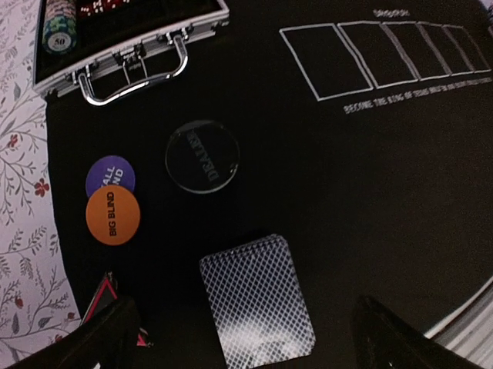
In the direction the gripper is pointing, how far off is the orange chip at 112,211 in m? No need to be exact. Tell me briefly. About 0.10 meters.
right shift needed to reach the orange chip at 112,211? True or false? false
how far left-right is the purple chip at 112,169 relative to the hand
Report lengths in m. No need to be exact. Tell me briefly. Estimate: 0.11 meters to the left.
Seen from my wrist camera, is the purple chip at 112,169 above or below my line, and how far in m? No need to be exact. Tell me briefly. A correction of 0.01 meters up.
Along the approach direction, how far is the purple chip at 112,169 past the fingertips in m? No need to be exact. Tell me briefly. Roughly 0.12 meters.
